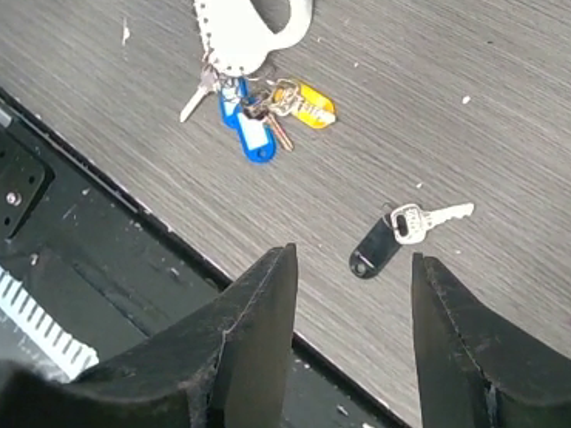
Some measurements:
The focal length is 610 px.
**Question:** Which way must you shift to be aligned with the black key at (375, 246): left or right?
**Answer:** Right

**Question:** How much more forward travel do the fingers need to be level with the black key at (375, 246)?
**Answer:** 144 mm

